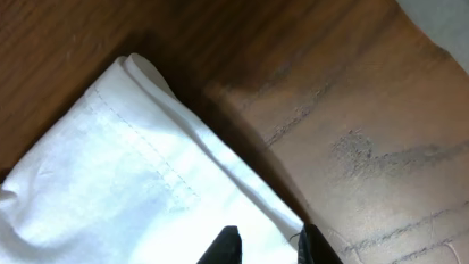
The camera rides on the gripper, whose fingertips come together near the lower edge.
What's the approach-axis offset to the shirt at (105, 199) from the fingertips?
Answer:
~45 millimeters
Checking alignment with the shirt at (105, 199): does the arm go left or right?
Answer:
left
